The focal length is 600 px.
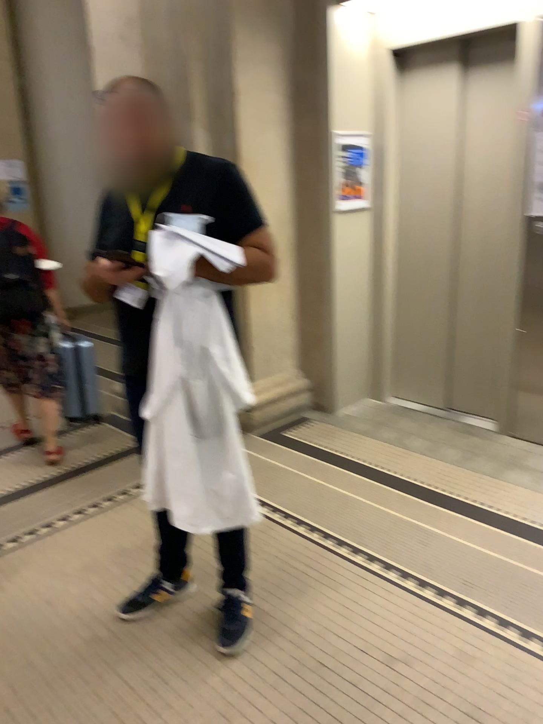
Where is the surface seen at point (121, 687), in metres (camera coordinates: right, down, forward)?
(-0.47, 1.02, 1.87)

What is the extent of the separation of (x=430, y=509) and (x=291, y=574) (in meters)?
0.80

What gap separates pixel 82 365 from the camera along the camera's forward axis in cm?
350

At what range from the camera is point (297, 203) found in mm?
3691

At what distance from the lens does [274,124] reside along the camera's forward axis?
3547 mm

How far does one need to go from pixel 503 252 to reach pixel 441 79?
3.47 ft

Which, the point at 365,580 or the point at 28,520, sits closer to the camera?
the point at 365,580

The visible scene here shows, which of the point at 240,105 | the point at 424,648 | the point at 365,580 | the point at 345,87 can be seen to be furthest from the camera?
the point at 345,87

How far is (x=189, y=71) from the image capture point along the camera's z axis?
327 cm

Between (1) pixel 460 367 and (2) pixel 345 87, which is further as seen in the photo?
(1) pixel 460 367

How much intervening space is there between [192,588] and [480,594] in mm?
1070

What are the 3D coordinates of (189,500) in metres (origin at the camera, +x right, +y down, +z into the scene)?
(-0.24, 0.40, 1.73)

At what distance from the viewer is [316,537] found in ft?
8.58

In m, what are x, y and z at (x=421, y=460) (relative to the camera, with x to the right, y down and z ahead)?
(0.81, 0.55, 3.28)

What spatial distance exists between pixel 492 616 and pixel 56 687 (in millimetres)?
1463

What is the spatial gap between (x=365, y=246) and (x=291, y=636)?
2.51 metres

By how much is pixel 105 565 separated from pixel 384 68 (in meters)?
3.15

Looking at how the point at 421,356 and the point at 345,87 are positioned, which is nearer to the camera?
the point at 345,87

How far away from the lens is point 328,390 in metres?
4.03

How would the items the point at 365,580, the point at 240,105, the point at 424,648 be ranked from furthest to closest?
the point at 240,105, the point at 365,580, the point at 424,648

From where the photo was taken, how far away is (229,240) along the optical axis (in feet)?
5.85

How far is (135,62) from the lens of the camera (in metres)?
3.34

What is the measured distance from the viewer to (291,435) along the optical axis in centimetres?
372
